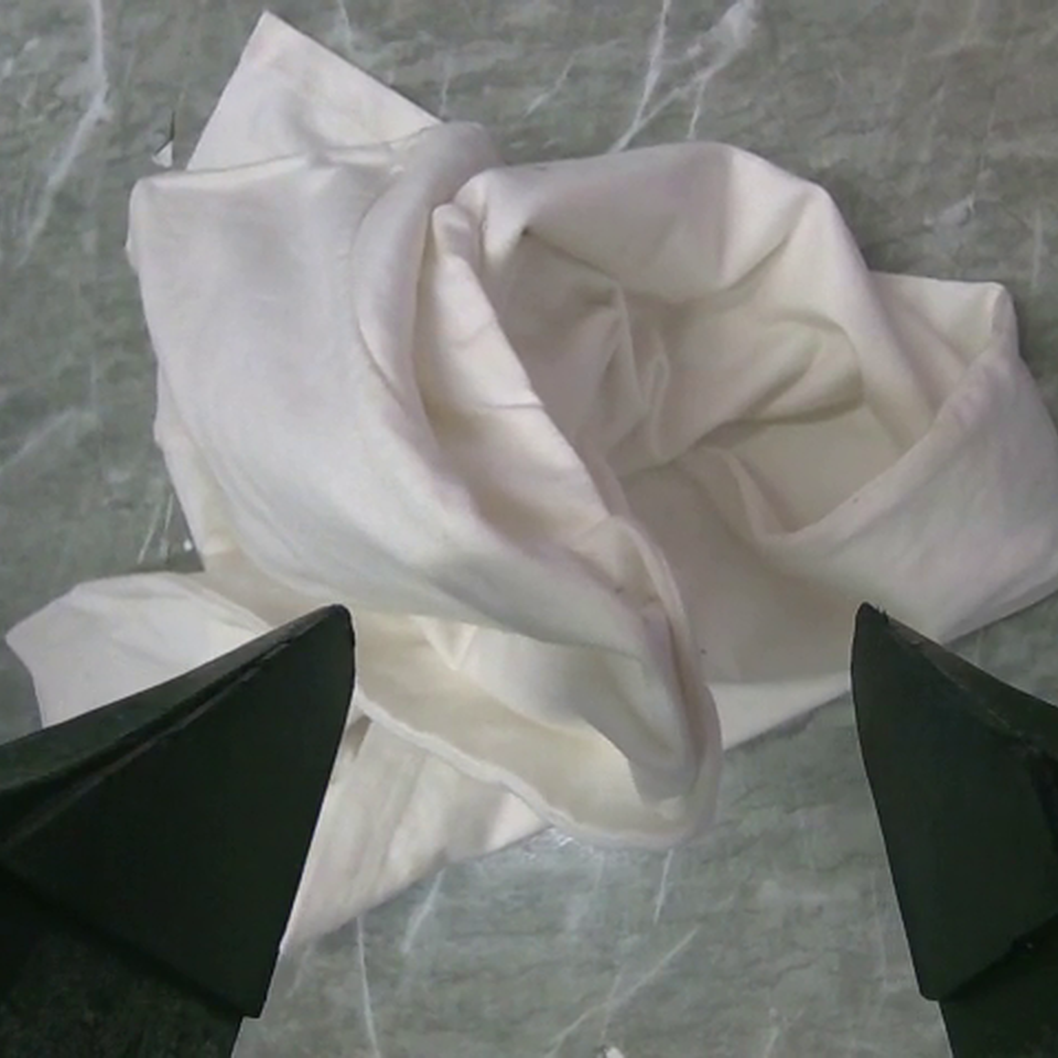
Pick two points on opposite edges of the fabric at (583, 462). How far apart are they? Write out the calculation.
Physical size: about 24.1 cm
Endpoints: (472, 854), (674, 146)
Size in the image = sqrt((674 - 472)^2 + (854 - 146)^2) = 736 px
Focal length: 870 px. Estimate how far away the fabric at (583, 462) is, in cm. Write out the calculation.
Distance = focal length * physical size / size in the image = 870 * 24.1 / 736 = 28.5 cm
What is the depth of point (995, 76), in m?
0.286
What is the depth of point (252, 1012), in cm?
11.2
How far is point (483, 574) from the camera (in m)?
0.170
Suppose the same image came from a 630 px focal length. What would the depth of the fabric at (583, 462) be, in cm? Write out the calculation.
Distance = focal length * physical size / size in the image = 630 * 24.1 / 736 = 20.6 cm
